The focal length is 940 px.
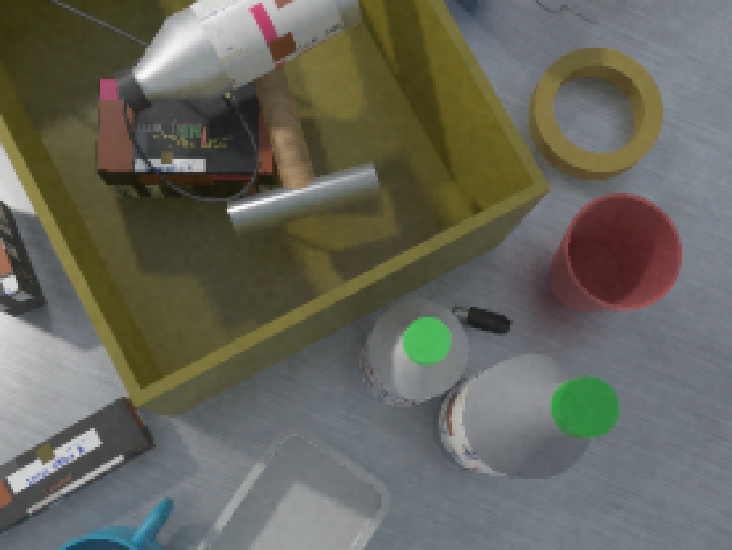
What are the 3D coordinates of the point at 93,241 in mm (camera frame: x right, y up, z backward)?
(-219, 26, -761)

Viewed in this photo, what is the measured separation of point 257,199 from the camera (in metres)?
0.69

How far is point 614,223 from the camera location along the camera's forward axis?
2.448 feet

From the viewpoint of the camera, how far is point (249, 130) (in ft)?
2.24

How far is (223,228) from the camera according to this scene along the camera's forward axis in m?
0.77

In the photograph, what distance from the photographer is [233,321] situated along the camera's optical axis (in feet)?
2.49

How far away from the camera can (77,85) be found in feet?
2.58

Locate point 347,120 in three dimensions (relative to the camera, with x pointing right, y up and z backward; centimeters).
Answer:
(-1.6, 12.9, -79.6)

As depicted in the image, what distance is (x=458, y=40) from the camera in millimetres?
636

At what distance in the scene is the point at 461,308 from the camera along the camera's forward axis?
76.3 cm

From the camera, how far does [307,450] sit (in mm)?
743
